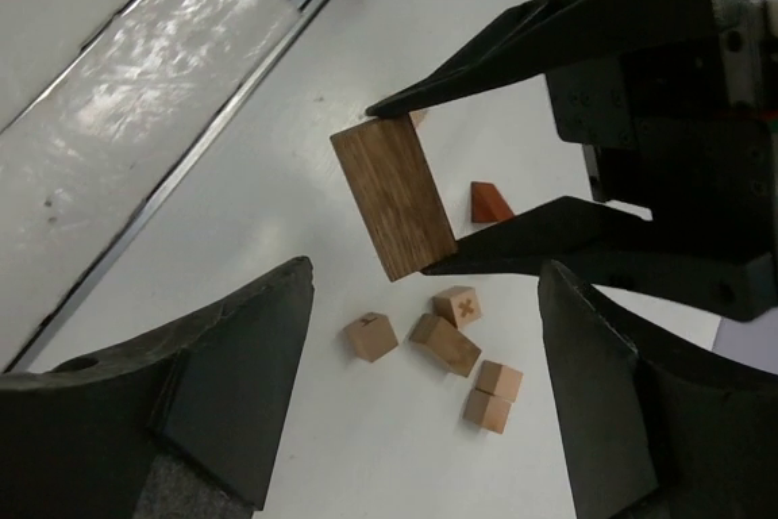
**how far in front of the tool tip is the tan cube @ (370, 333), along the approach
A rough figure will do. Reply in plain English.**
0.12 metres.

**Please say if the tan cube @ (370, 333) is on the left or right of the tool. Reply in plain English.**
The answer is left.

